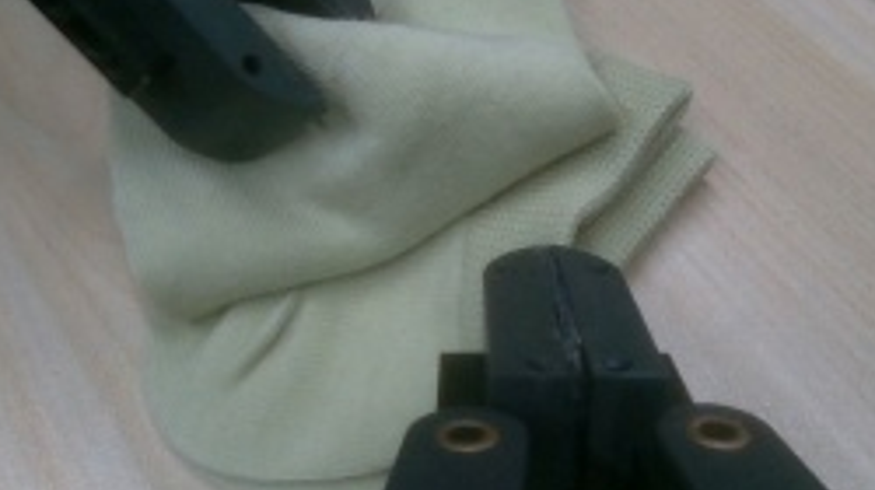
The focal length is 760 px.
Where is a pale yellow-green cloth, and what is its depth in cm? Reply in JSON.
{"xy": [498, 145], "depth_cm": 10.6}
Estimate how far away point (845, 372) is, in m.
0.116
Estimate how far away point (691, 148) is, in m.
0.135
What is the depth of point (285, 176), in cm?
12.3
